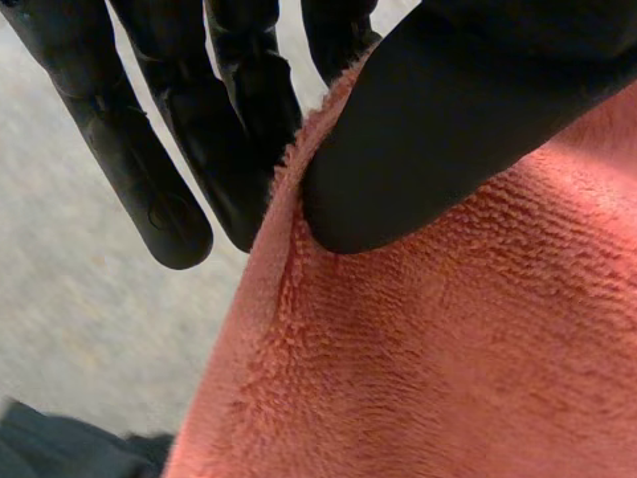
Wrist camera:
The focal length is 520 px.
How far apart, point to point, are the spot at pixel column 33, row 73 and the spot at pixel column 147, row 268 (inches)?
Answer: 9.8 in
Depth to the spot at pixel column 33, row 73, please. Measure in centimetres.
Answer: 57.4 cm
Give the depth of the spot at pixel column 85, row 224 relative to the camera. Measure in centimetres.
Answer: 59.9 cm
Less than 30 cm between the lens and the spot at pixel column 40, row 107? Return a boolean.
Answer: False
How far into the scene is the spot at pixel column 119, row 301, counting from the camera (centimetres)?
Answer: 61.6 cm
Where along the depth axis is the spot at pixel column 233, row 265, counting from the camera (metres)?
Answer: 0.669 m
